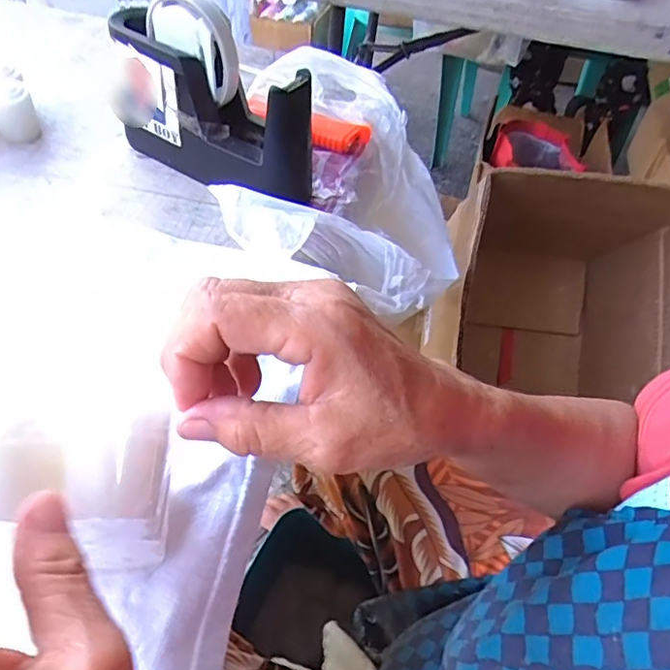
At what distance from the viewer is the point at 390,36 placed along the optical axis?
1.662 metres

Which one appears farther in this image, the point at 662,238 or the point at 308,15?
the point at 308,15

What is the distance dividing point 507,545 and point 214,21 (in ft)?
1.501

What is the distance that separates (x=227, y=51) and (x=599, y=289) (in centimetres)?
63.2

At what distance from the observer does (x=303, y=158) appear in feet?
1.450

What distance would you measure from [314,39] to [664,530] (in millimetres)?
2116

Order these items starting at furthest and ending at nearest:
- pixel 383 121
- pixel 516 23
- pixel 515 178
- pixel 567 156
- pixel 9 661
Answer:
pixel 567 156, pixel 516 23, pixel 515 178, pixel 383 121, pixel 9 661

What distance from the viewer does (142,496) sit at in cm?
19.9

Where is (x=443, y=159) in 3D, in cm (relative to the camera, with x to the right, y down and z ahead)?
(38.3, -61.9, 193.9)

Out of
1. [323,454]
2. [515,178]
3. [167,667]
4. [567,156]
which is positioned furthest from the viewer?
[567,156]

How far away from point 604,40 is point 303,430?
819mm

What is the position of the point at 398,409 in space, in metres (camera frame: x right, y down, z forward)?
(0.023, 0.027, 0.200)

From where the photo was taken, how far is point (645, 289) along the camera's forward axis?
721 millimetres

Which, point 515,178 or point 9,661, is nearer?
point 9,661

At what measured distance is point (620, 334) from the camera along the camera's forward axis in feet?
2.512

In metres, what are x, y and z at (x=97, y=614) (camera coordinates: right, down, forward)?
(-0.069, 0.081, 0.161)

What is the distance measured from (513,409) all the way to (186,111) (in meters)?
0.345

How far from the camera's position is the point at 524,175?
0.586 metres

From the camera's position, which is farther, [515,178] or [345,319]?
[515,178]

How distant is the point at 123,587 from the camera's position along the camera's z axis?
0.267 metres

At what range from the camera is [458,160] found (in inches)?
73.96

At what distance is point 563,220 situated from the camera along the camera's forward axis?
2.285ft

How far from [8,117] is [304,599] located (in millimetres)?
648
